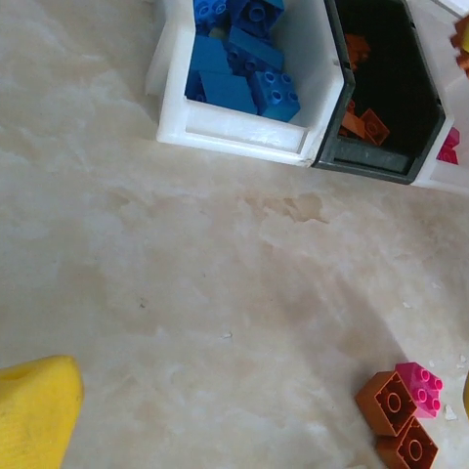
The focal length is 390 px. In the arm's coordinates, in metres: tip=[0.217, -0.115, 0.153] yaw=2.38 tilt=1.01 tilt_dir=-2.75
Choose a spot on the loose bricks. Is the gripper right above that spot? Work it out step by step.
Loose bricks: pixel (404, 410)
Where the gripper would land: (128, 395)
Gap right in the image ~ 0.190 m
Gap up in the image ~ -0.007 m
Image right, in the arm's axes = (cos(yaw), sin(yaw)) = (cos(2.38), sin(2.38)) = (-0.724, 0.690)
Image up, in the arm's axes = (-sin(yaw), cos(yaw)) = (-0.690, -0.724)
Move = gap right * image right + gap up * image up = 0.190 * (-0.724, 0.690) + (-0.007) * (-0.690, -0.724) = (-0.133, 0.136) m
Goal = tip + move = (0.217, -0.115) + (-0.133, 0.136) = (0.084, 0.021) m
Length of the move = sqrt((-0.133)**2 + 0.136**2) = 0.190 m
Lined up (within 0.02 m)? 0.190 >= 0.02, so no
